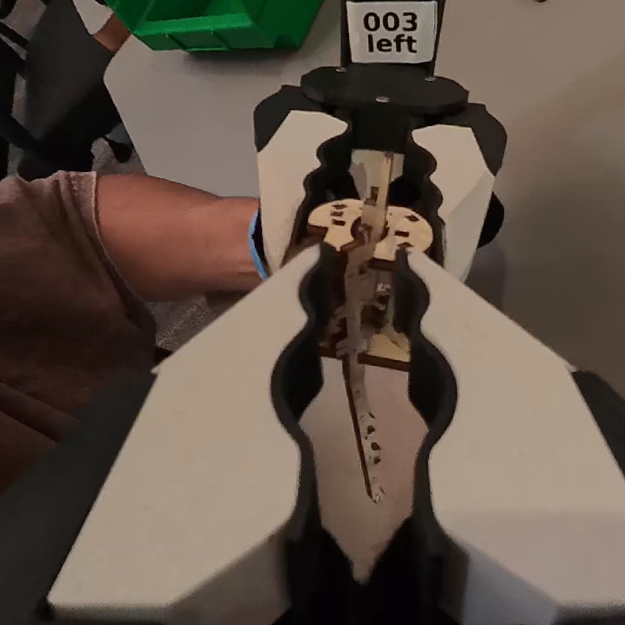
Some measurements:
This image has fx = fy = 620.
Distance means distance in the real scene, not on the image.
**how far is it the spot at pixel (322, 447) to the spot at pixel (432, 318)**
0.272 metres

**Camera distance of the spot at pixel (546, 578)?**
0.063 metres

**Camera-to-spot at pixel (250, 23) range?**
0.491 metres

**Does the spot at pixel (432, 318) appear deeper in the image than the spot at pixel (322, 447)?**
No

